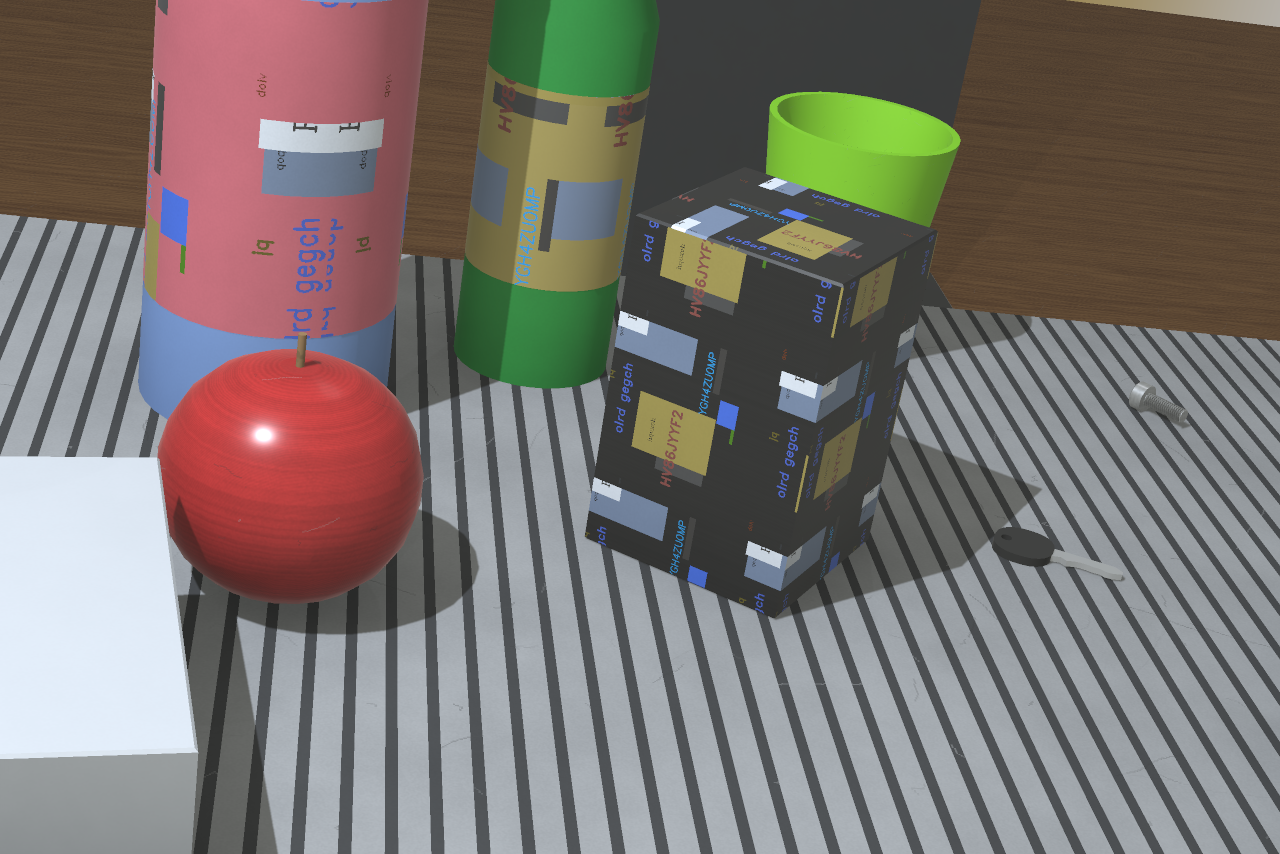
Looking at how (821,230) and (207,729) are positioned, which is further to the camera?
(821,230)

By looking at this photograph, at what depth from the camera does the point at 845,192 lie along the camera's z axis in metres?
0.79

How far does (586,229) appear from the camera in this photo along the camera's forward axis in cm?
74.8

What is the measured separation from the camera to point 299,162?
2.150ft

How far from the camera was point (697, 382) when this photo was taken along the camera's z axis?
631 millimetres

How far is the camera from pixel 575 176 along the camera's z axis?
28.97 inches

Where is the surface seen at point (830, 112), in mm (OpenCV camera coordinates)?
(79, -130, 844)

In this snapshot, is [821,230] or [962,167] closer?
[821,230]

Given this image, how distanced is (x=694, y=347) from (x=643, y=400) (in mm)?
27

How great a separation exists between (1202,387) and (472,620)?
39.5cm

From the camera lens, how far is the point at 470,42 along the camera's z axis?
4003mm

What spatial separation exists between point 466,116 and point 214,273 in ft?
9.69

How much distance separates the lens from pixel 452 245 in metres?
3.02

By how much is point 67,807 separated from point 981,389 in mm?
480

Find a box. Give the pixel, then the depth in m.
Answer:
(755, 384), 0.620 m

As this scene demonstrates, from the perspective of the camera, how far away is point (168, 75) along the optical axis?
658 millimetres

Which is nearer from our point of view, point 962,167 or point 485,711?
point 485,711

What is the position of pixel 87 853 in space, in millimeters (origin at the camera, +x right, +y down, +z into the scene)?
(-123, 95, 454)
